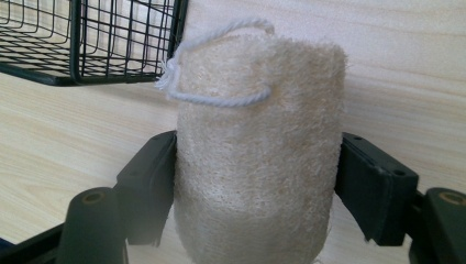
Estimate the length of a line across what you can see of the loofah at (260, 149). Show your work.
Real size ≈ 5.3 cm
Endpoints: (177, 147), (338, 151)
Size in the image = √((338 − 177)² + (151 − 147)²) = 161 px
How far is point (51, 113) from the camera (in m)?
0.189
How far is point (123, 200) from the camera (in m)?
0.066
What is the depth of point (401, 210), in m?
0.067
